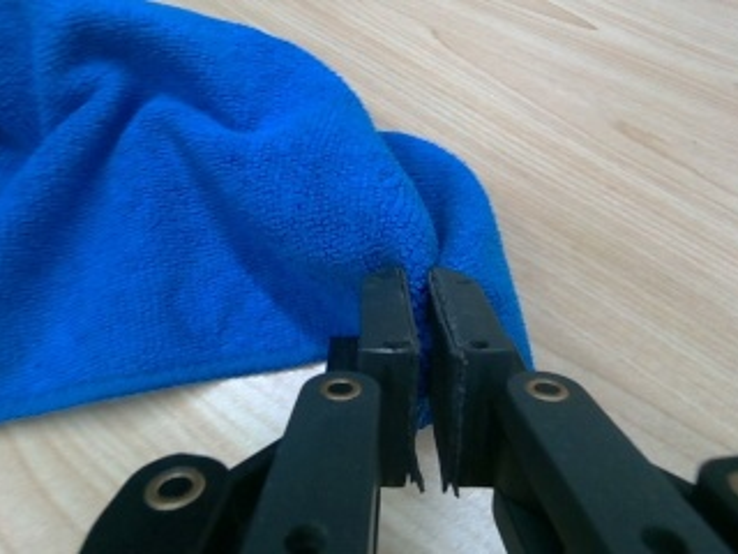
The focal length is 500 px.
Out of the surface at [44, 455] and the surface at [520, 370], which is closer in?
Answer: surface at [520, 370]
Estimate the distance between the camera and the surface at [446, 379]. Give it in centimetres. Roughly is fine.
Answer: 8
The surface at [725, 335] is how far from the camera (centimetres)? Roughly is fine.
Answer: 15
